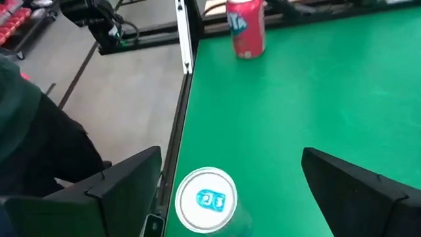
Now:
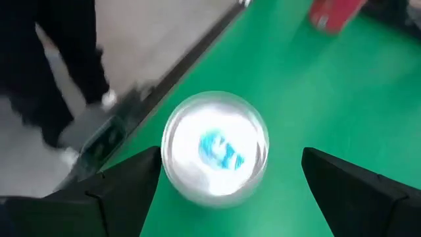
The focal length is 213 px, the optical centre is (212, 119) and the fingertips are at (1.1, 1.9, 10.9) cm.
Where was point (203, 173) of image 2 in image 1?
[207, 216]
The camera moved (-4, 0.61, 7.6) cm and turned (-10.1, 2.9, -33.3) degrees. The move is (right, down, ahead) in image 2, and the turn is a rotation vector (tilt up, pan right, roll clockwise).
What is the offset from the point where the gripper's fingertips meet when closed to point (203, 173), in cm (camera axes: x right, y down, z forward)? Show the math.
In image 1: (207, 216)
Lens distortion: small
Without the rotation = (207, 216) rotated by (10.1, -2.9, 33.3) degrees = (158, 156)
Parallax in x = 158 − 203 = -45 px
Pixels from centre = 158 − 212 = -54 px
Depth = (focal length × move right − pixels from centre × move ahead) ÷ parallax = (213 × (-4) − (-54) × 7.6) ÷ (-45) = (-852 − (-410.4)) ÷ (-45) = -441.6 ÷ (-45) = 9.8 cm
Right of the camera = (x − centre x) × depth ÷ focal length = (203 − 212) × 9.8 ÷ 213 = -0.4 cm
Down from the camera = (y − centre y) × depth ÷ focal length = (173 − 119) × 9.8 ÷ 213 = 2.5 cm
From the fingertips = (right, down, depth) − fingertips = (-0.4, 2.5, 9.8) − (1.1, 1.9, 10.9) = (-1.5, 0.6, -1.1) cm
Would closing now pinch that exact spot? yes
